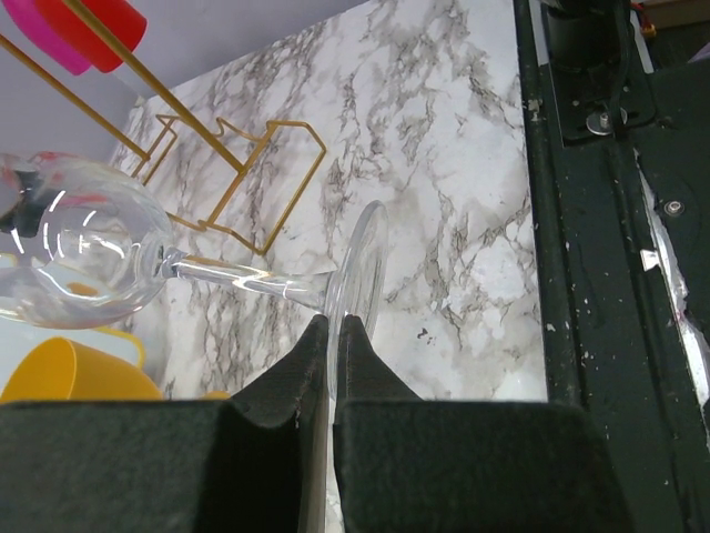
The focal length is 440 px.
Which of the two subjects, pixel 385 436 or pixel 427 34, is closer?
pixel 385 436

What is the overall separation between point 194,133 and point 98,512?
0.755 metres

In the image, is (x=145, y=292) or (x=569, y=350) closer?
(x=145, y=292)

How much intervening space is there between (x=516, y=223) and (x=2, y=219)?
338mm

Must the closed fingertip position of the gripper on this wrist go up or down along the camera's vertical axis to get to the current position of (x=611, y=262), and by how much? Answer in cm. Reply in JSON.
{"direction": "up", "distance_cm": 2.6}

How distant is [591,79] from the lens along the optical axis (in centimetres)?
38.5

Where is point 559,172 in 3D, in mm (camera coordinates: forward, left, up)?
(371, -172, 85)

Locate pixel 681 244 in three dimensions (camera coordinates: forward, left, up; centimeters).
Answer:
(29.9, -22.4, 1.9)

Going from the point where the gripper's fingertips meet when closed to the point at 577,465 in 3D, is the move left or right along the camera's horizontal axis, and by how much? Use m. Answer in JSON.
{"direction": "right", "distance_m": 0.022}

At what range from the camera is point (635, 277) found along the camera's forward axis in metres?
0.307

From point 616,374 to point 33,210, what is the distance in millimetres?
327

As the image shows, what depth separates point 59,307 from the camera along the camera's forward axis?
0.497 feet

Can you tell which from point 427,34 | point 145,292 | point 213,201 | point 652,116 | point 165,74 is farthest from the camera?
point 165,74

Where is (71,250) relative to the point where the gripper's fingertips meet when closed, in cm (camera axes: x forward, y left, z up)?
(-0.2, 9.2, 2.6)

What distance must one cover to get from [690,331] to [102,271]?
12.92 inches

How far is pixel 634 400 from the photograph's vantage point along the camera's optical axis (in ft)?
0.902

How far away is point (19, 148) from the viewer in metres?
0.688

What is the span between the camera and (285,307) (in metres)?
0.445

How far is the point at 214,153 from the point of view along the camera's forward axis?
2.108ft

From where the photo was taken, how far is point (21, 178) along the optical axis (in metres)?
0.152

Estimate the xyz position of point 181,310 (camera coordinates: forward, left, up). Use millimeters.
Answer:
(519, 213, -46)

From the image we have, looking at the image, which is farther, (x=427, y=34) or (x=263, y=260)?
(x=427, y=34)

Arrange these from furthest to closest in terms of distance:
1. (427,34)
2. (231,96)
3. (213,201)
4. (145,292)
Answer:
(231,96)
(213,201)
(427,34)
(145,292)

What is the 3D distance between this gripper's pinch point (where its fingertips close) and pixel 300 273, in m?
0.312

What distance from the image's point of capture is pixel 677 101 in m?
0.345

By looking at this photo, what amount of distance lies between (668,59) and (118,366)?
1.692 ft

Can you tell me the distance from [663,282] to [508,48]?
302 mm
